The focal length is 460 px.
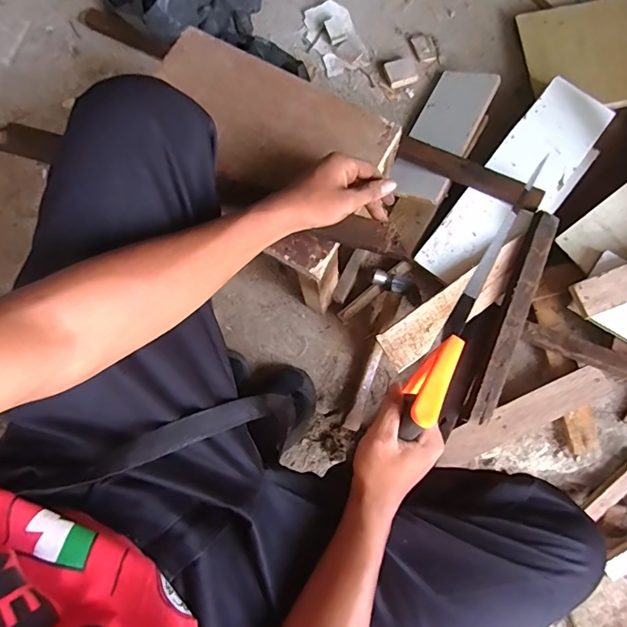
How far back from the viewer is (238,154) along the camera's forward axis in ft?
1.87

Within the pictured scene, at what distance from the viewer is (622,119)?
2.477ft

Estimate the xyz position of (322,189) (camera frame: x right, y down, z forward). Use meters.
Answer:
(0.010, -0.127, 0.473)

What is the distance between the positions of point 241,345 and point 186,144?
38.3cm

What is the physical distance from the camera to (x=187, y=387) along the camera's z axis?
1.502 ft

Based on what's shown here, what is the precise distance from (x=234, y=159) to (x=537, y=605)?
1.901 ft

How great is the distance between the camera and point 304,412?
2.345 ft

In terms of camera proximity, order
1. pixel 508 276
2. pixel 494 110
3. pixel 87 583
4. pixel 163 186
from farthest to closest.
pixel 494 110 → pixel 508 276 → pixel 163 186 → pixel 87 583

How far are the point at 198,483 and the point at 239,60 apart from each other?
0.51 m

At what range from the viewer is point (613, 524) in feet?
2.21

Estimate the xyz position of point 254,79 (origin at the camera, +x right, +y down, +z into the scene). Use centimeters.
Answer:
(-7.4, -29.6, 59.0)

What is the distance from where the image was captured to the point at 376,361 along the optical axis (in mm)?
712

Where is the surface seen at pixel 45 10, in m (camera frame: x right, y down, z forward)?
(-0.512, -0.580, 0.910)

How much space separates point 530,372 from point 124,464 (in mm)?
588

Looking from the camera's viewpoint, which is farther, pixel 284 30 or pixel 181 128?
pixel 284 30

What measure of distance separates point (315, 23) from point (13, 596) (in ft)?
3.06

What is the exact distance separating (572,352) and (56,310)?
26.29 inches

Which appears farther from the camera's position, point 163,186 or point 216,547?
point 163,186

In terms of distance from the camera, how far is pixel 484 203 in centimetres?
71.2

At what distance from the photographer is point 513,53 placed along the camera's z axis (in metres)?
0.83

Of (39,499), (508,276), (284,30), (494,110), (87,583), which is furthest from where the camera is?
(284,30)

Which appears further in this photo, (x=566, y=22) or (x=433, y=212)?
(x=566, y=22)

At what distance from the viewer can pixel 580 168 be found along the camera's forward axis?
2.377 feet
